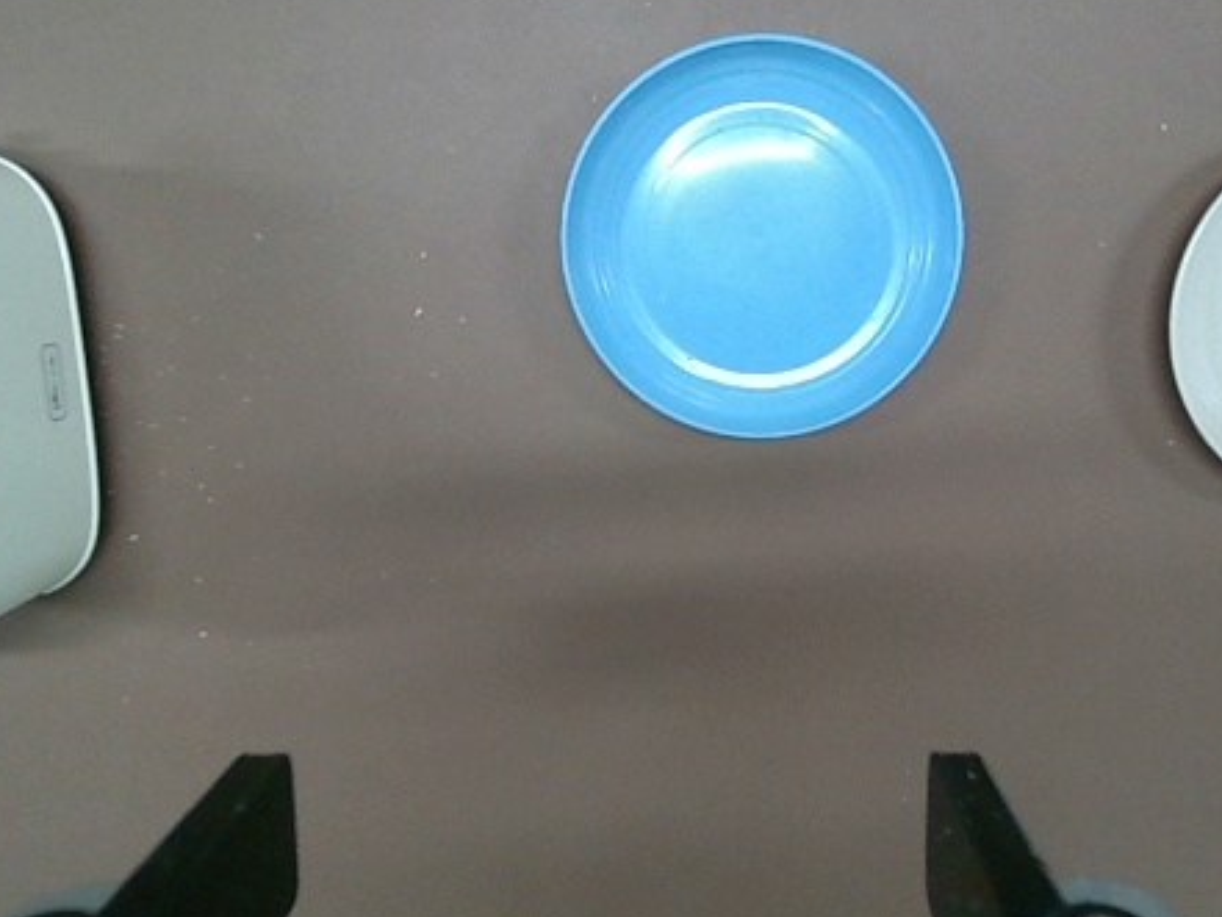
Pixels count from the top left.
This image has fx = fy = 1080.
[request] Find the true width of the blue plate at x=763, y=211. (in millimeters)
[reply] 198 mm
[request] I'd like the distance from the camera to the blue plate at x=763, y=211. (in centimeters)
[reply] 54.5 cm
